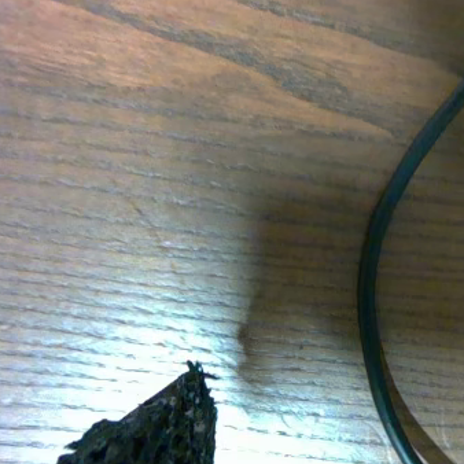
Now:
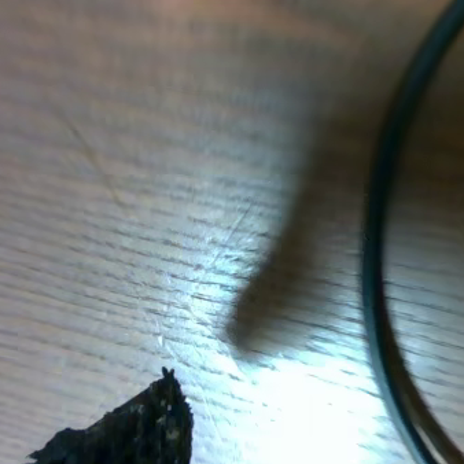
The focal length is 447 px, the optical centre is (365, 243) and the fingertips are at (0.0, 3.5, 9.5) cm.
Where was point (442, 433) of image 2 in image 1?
[433, 447]
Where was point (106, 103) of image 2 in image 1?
[170, 187]
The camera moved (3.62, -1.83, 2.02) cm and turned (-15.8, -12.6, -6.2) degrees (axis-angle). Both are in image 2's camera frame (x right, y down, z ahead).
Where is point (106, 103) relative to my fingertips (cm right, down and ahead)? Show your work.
Same point in image 1: (170, 187)
Lens distortion: small
With the camera's turn undone = (170, 187) rotated by (15.8, 12.6, 6.2) degrees = (282, 46)
Disparity in x = 282 − 106 = 176 px
Pixels from centre = 282 − 365 = -83 px
Depth = (focal length × move right − pixels from centre × move ahead) ÷ disparity = (447 × 3.62 − (-83) × 2.02) ÷ 176 = (1618.14 − (-167.66)) ÷ 176 = 1785.8 ÷ 176 = 10.1 cm
Right of the camera = (x − centre x) × depth ÷ focal length = (106 − 365) × 10.1 ÷ 447 = -5.9 cm
Down from the camera = (y − centre y) × depth ÷ focal length = (103 − 243) × 10.1 ÷ 447 = -3.2 cm
Offset = (right, down, depth) − fingertips = (-5.9, -3.2, 10.1) − (0.0, 3.5, 9.5) = (-5.9, -6.7, 0.6) cm
If I closed now, would that point be between the fingertips? no
